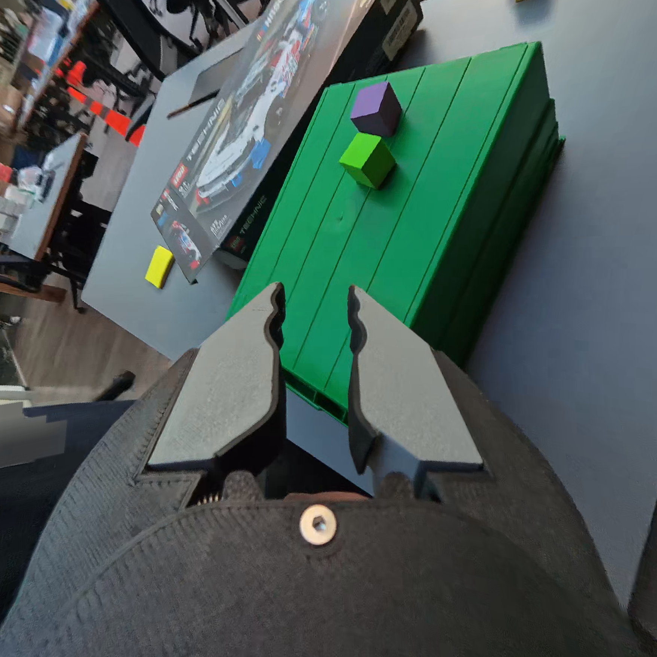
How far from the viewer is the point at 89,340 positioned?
9.293 feet

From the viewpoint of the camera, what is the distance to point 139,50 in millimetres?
1116

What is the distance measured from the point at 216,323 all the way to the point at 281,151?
0.27 m

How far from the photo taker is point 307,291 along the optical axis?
247 mm

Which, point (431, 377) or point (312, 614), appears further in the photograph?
point (431, 377)

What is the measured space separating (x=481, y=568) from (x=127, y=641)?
4.9cm

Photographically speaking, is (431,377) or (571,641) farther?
(431,377)

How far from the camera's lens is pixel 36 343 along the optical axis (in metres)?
3.92

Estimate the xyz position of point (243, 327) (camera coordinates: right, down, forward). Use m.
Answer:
(-0.030, 0.000, 0.103)

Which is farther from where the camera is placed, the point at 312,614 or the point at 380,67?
the point at 380,67

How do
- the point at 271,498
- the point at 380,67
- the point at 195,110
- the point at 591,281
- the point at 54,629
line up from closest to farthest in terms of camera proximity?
the point at 54,629 → the point at 591,281 → the point at 271,498 → the point at 380,67 → the point at 195,110

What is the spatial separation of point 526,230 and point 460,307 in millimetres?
102

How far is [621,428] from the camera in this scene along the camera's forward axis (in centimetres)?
20.7

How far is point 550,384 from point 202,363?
0.818 feet

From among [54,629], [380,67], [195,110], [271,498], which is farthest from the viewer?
[195,110]

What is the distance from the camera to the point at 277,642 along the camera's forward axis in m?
0.04

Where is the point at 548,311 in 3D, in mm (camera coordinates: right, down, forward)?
(171, -14, 241)

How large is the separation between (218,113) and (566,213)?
524mm

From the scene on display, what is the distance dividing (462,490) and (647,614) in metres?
0.26

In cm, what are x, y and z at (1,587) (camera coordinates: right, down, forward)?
(-24.3, 19.1, 22.0)

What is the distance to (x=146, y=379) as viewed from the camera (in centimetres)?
206.1

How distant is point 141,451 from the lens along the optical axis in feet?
0.21

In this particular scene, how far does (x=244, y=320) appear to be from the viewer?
0.11 meters
